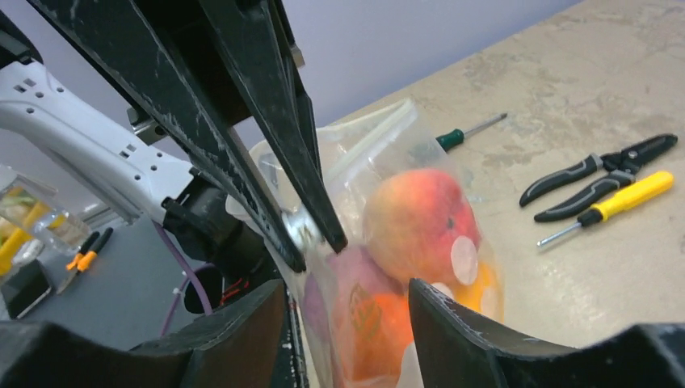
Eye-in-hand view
How far is the yellow-handled screwdriver seen at (643, 190) displaced sideways from the gripper fingers?

right by 29.1 cm

Along the gripper's forward direction, how far do the fingertips have left to the yellow-handled screwdriver seen at (643, 190)?

approx. 16.7 cm

